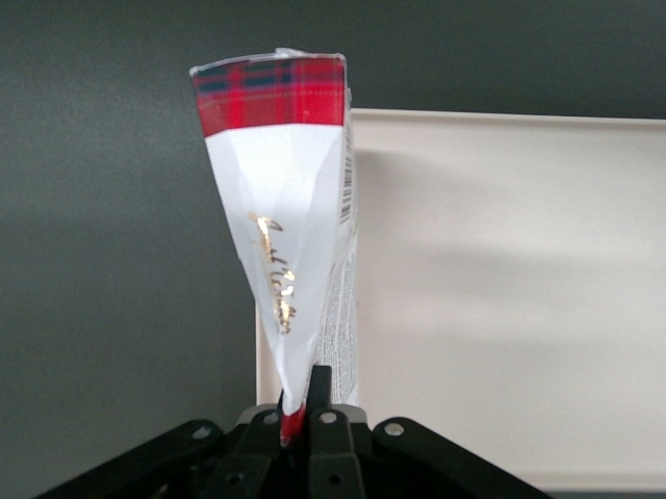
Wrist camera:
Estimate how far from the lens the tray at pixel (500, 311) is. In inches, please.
11 in.

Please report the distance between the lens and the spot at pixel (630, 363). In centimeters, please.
That's 29 cm.

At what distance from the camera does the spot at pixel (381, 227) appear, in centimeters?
The camera is 27 cm from the spot at pixel (381, 227).

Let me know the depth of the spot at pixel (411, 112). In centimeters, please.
Estimated at 26 cm.

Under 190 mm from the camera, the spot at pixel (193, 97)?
No.

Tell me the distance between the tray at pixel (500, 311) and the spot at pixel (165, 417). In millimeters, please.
roughly 251 mm

